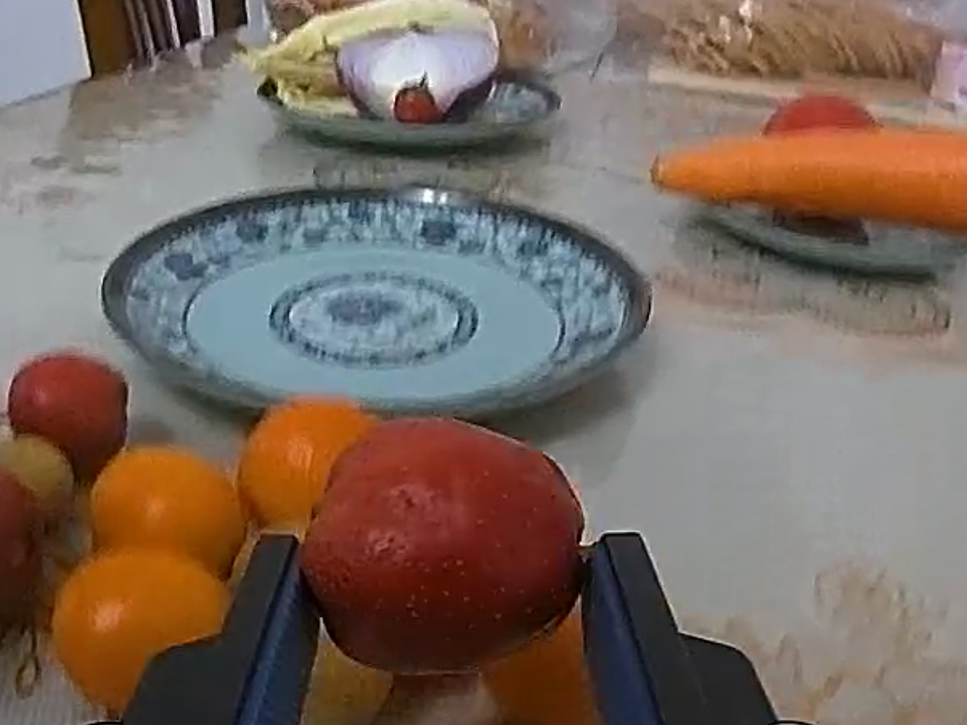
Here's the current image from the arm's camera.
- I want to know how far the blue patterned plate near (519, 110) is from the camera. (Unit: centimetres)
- Looks like 56.4 centimetres.
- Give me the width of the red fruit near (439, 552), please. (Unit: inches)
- My estimate is 1.2 inches.
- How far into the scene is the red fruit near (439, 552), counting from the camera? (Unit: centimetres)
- Around 10.6 centimetres.
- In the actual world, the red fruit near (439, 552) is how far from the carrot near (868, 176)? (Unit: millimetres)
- About 348 millimetres, straight-line.
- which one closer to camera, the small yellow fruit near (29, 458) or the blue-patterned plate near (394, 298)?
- The small yellow fruit, by the look of it.
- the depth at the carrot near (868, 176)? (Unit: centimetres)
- It's 39.4 centimetres away.
